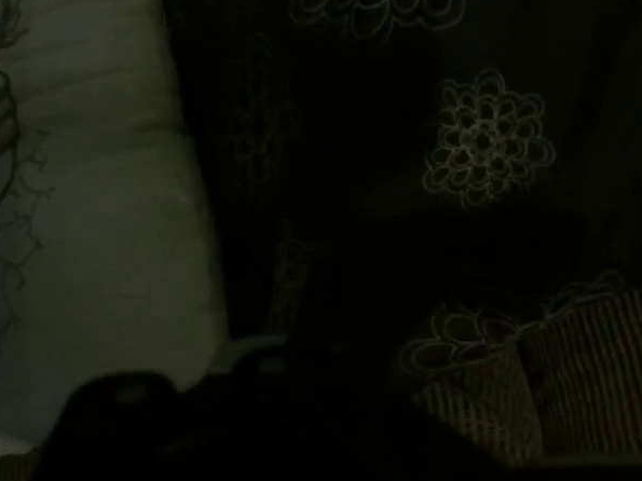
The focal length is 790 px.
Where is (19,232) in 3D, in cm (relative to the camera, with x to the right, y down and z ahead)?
(-13.9, -0.4, 38.9)

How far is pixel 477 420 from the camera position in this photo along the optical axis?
36.9 cm

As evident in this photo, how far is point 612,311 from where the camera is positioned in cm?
38.6

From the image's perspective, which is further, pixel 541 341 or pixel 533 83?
pixel 541 341

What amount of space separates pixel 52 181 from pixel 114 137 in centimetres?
3.5

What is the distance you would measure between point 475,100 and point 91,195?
0.186 meters

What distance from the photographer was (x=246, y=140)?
0.359 metres

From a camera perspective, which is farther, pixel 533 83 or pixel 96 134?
pixel 96 134

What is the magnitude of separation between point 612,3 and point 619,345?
0.181 meters

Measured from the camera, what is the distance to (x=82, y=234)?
1.233 ft

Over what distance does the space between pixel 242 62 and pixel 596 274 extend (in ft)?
0.595

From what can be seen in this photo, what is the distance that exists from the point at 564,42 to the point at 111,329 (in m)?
0.227

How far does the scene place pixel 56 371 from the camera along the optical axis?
0.372 m

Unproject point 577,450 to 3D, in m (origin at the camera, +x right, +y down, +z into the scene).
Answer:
(0.124, 0.101, 0.376)

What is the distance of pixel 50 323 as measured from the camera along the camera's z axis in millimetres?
376

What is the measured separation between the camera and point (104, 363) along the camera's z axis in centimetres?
36.2

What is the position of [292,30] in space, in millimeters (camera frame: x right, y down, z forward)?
(-12, -90, 337)

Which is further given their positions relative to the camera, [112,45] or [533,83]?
[112,45]

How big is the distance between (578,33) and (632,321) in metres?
0.167

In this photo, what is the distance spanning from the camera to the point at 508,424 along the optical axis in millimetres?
379

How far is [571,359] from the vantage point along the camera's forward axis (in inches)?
15.36
